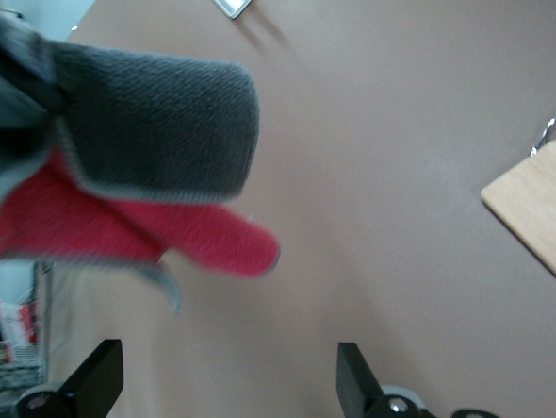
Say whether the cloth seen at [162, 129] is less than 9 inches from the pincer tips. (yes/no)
yes
